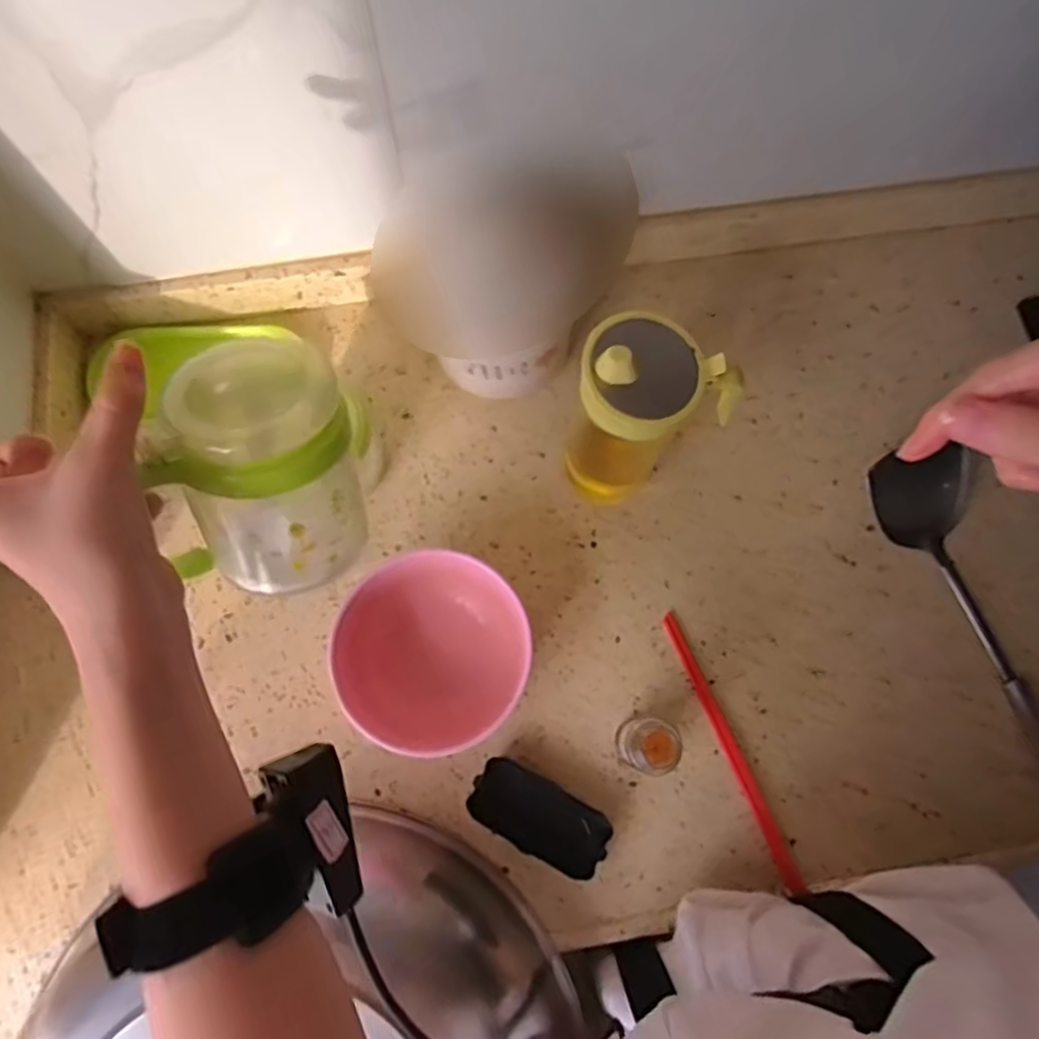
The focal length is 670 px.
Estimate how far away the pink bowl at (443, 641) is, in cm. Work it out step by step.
Edge pixels: (430, 549), (430, 758)
Real span ≈ 16.9 cm
Span in the image = 758 − 549 = 209 px
Distance from the camera = focal length × real span ÷ span in the image = 670 × 16.9 ÷ 209 = 54.2 cm
